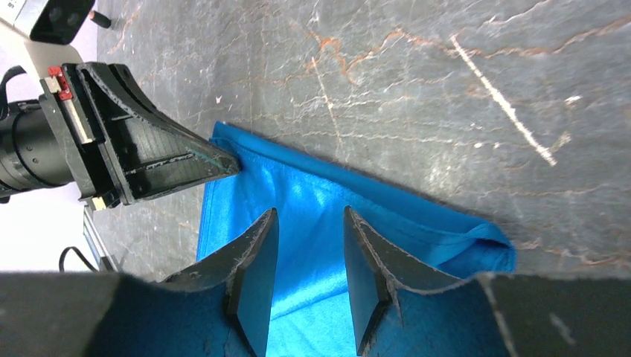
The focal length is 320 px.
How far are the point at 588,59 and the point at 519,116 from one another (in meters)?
0.03

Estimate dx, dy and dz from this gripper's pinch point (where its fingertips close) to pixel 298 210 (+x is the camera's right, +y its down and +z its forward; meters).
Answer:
(-0.009, 0.004, 0.066)

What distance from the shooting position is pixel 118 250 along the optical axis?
1.837 feet

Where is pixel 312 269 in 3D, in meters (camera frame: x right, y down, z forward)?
(-0.001, 0.057, 0.202)

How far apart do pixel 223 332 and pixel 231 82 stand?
0.813ft

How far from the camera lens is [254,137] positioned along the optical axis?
245mm

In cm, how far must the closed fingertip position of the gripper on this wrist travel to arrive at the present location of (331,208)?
4.5

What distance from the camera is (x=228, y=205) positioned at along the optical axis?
0.28 m

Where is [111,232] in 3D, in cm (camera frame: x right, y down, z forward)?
(-37.7, 9.8, 59.4)

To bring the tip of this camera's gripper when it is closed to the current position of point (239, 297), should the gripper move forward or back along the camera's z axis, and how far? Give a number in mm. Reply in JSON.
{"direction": "back", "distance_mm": 81}

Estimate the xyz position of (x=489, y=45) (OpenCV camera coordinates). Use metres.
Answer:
(0.073, -0.056, 0.133)

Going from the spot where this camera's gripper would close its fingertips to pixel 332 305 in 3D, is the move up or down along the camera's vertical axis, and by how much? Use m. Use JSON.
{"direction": "down", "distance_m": 0.061}

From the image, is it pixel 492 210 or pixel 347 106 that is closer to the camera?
pixel 492 210

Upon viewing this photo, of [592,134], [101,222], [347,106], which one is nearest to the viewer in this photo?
[592,134]

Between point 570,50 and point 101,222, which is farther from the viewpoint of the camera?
point 101,222

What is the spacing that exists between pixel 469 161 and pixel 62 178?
0.26 meters

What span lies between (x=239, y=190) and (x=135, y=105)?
98 millimetres

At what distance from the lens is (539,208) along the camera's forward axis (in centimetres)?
12.3

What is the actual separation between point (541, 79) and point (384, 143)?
0.07 m

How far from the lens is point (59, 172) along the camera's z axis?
22.5cm

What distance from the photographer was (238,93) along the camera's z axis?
268 mm

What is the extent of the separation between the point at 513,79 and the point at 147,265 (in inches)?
18.87

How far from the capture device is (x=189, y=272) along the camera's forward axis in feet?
0.25

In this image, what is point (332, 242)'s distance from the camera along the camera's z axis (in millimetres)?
193

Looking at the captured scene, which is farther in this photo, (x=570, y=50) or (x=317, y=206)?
(x=317, y=206)

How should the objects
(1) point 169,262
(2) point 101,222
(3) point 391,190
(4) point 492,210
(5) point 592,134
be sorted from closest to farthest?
(5) point 592,134 → (4) point 492,210 → (3) point 391,190 → (1) point 169,262 → (2) point 101,222

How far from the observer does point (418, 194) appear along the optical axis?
158mm
